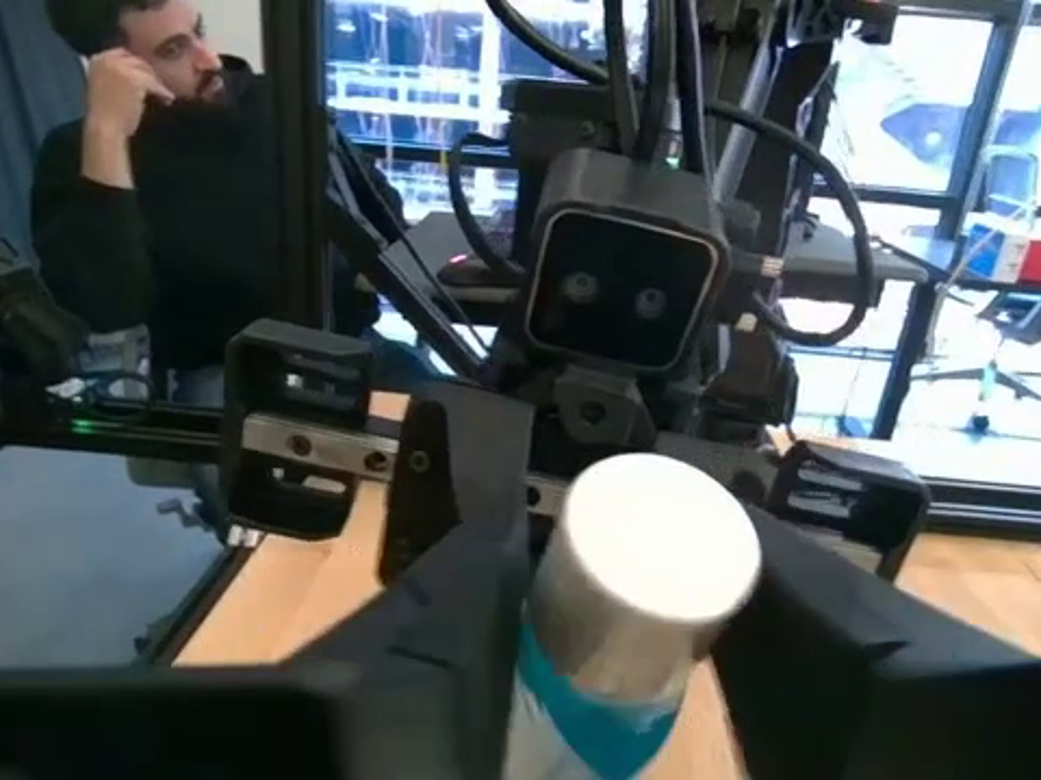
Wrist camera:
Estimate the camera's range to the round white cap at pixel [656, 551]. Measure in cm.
8.0 centimetres
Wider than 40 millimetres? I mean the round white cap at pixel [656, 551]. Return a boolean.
False
